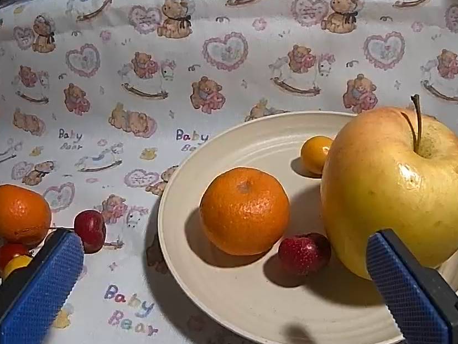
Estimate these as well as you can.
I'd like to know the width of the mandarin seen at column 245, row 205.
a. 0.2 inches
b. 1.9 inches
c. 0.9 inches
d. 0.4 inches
b. 1.9 inches
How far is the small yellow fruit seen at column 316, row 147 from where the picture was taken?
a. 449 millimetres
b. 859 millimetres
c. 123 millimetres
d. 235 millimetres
d. 235 millimetres
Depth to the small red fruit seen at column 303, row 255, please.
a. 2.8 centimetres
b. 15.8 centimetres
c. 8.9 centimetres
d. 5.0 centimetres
b. 15.8 centimetres
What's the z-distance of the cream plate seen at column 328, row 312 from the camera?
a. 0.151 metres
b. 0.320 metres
a. 0.151 metres
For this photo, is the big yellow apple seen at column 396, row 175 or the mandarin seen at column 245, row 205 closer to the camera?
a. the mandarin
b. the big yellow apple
b. the big yellow apple
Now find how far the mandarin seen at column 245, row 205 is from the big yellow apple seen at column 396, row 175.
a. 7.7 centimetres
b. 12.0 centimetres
a. 7.7 centimetres
